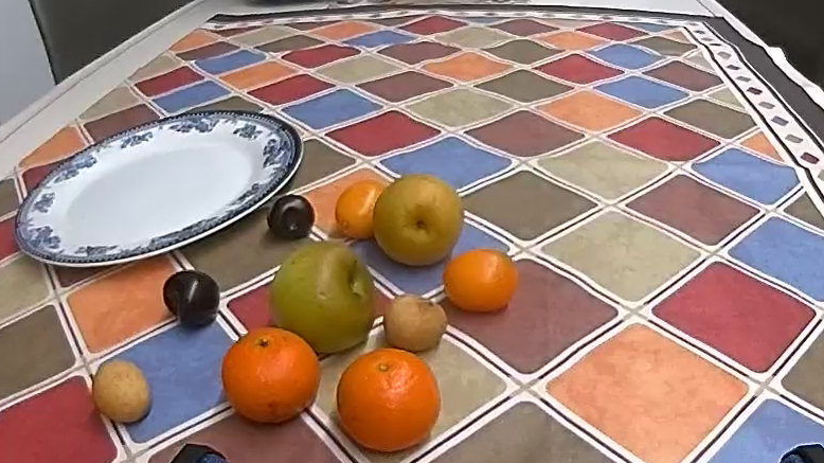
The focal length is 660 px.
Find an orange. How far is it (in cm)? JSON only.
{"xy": [384, 398], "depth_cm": 23.5}
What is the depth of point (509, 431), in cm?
25.6
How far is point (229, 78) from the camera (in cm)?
61.8
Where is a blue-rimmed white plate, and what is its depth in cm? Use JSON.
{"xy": [155, 189], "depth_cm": 41.7}
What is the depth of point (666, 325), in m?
0.31
